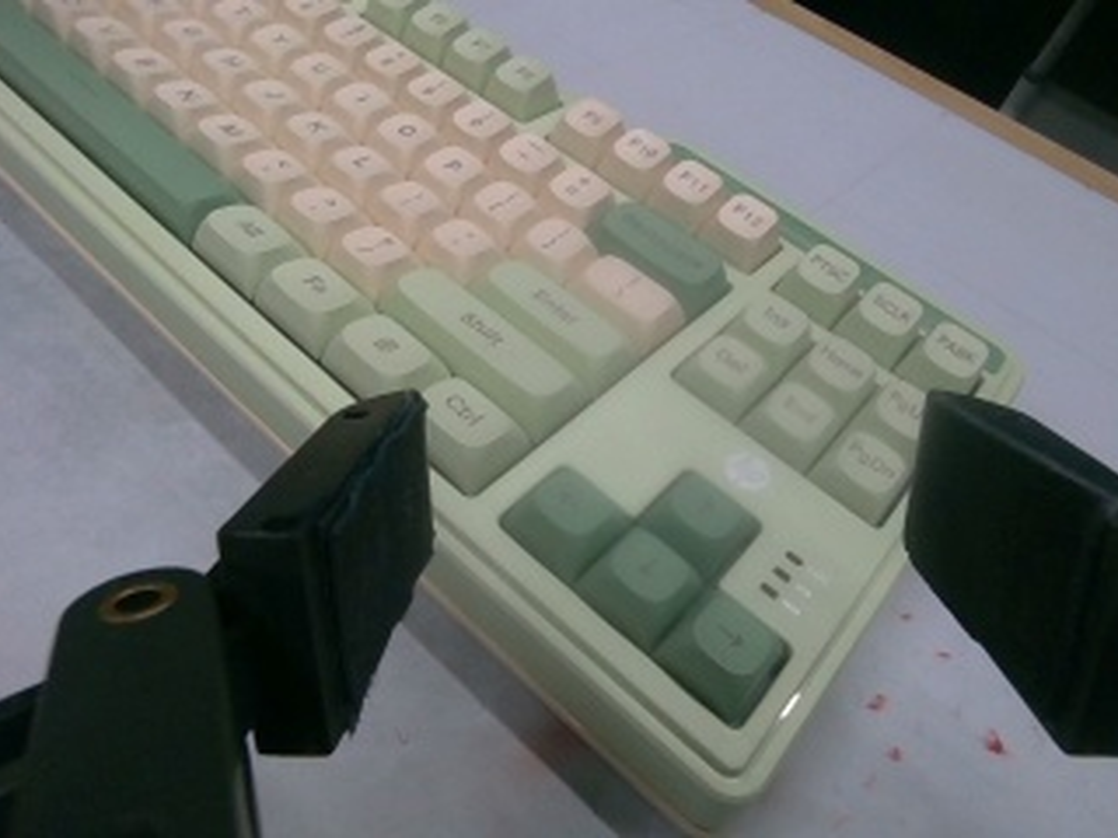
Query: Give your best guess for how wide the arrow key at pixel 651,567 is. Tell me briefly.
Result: About 0.7 inches across.
